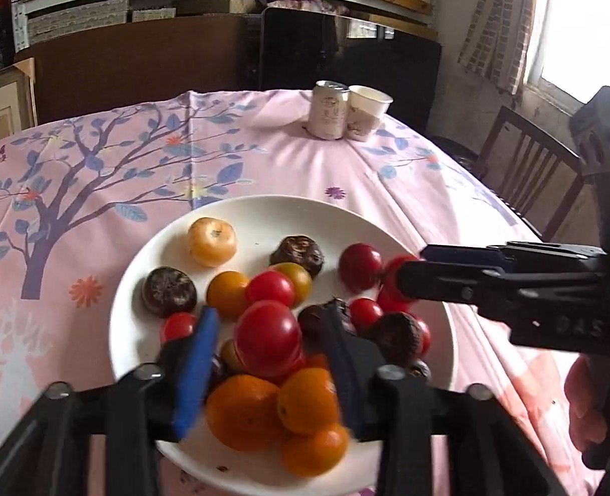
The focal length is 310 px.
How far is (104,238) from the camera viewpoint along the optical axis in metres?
0.26

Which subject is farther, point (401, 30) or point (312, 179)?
point (401, 30)

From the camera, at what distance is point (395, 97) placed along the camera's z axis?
1.32 m

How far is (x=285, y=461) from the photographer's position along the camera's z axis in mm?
141

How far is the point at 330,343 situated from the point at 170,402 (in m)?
0.06

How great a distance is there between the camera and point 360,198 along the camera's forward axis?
0.39 m

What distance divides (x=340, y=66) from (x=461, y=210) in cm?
100.1

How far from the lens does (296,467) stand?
13.8cm

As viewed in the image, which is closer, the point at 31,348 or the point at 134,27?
the point at 31,348

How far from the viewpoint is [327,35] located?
3.304 ft

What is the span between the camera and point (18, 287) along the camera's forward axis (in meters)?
0.19

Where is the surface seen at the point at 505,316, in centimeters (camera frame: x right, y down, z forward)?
(7.8, 2.6, 9.9)

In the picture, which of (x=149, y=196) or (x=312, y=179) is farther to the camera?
(x=312, y=179)

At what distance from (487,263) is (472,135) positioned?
1531 mm

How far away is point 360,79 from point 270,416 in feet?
4.46

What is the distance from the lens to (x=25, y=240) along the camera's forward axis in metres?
0.23

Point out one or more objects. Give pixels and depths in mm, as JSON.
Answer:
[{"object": "white plate", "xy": [130, 335], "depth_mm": 180}, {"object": "red tomato", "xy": [268, 340], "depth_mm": 153}, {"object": "drink can", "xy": [328, 109], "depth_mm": 456}, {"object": "wooden chair", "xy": [528, 169], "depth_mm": 746}, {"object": "paper cup", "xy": [368, 111], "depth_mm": 470}]

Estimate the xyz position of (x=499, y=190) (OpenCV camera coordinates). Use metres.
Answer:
(0.635, -0.176, 0.845)
